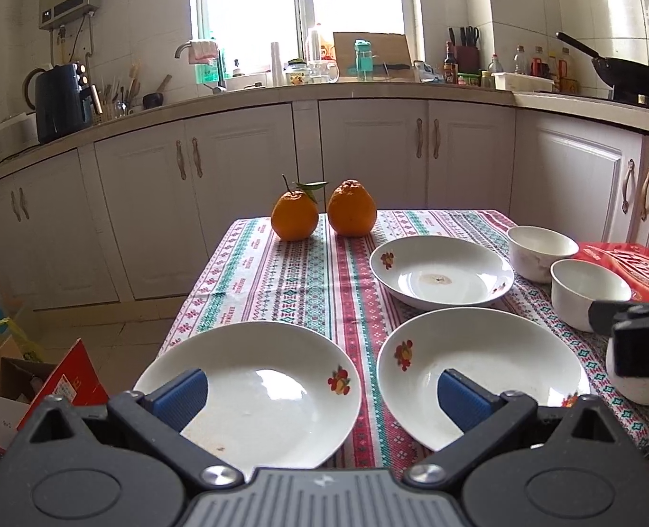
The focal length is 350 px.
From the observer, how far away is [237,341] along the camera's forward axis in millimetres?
314

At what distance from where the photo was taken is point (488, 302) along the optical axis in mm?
340

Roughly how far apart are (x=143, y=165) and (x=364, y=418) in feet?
3.910

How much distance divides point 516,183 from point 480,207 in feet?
0.616

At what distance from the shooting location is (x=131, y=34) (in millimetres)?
1255

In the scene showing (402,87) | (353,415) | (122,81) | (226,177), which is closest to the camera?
(353,415)

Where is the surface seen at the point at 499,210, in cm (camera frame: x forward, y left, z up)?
(130.3, -70.9, 22.6)

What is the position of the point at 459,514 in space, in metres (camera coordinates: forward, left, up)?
(0.045, -0.023, -0.041)

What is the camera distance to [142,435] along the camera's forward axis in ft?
0.221

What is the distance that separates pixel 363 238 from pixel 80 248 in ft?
4.080

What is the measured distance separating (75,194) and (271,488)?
1467mm

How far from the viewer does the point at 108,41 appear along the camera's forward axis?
1.244 metres

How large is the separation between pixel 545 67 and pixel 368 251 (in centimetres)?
141.7

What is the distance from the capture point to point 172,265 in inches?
50.84

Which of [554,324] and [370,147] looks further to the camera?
[370,147]

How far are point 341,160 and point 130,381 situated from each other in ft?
3.519

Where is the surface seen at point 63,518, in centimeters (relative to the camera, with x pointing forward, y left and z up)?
(3.5, 4.4, -4.1)

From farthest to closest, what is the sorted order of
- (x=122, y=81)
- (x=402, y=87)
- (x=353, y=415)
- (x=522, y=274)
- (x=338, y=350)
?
(x=122, y=81) → (x=402, y=87) → (x=522, y=274) → (x=338, y=350) → (x=353, y=415)

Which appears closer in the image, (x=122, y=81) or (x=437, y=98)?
(x=437, y=98)

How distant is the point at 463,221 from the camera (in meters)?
0.645

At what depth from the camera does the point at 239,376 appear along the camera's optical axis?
294 millimetres

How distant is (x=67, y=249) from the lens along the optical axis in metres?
1.206

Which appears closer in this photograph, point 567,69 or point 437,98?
point 437,98
